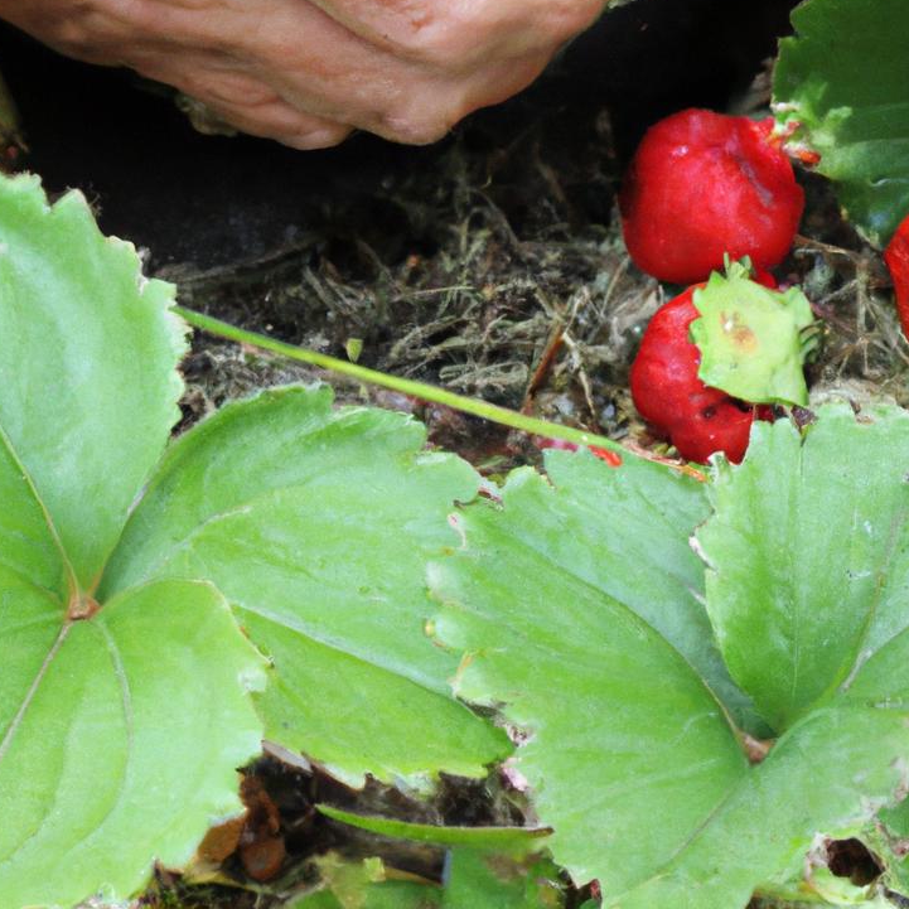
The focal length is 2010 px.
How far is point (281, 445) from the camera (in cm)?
27.1
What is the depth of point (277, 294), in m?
0.353
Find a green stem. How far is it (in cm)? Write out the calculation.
Position in the image: (404, 386)
Edges: (175, 309), (632, 453)
Apparent size = sqrt((632 - 175)^2 + (453 - 309)^2) = 479 px
Real size ≈ 7.7 cm
Depth = focal length * real size / apparent size = 2010 * 7.7 / 479 = 32.3 cm
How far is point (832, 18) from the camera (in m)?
0.316
